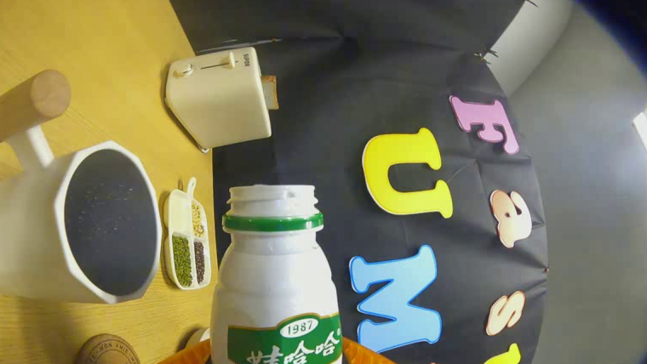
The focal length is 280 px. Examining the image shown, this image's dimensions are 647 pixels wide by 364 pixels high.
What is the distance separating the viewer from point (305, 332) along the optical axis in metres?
0.08

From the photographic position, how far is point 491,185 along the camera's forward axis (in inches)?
31.12

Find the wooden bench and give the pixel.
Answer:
[12, 322]

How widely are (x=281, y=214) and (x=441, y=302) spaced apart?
757 millimetres

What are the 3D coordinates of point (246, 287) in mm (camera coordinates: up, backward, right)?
(-40, -84, -25)

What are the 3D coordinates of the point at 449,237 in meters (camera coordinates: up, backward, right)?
(-0.162, -0.719, 0.359)

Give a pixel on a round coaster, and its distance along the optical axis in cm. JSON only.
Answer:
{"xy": [108, 362], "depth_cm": 10.8}

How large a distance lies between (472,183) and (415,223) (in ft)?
0.84

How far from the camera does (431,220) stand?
72.7 cm

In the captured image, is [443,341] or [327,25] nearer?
[443,341]

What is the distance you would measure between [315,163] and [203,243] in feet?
1.40

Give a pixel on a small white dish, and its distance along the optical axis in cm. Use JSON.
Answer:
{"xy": [186, 241], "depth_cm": 31.4}

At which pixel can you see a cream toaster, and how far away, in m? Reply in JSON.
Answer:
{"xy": [220, 97], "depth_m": 0.374}

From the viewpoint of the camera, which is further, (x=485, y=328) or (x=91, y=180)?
(x=485, y=328)

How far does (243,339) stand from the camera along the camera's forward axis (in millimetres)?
77

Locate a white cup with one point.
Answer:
[20,241]

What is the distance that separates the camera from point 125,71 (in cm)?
23.0

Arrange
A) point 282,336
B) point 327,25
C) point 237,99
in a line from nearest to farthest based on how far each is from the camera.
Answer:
1. point 282,336
2. point 237,99
3. point 327,25

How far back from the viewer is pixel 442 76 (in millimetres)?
891

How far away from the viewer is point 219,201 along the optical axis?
672 mm

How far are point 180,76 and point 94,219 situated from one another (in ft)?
1.13

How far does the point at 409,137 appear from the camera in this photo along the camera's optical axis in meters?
0.79

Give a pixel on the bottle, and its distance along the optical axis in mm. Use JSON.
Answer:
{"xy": [276, 322], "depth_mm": 78}
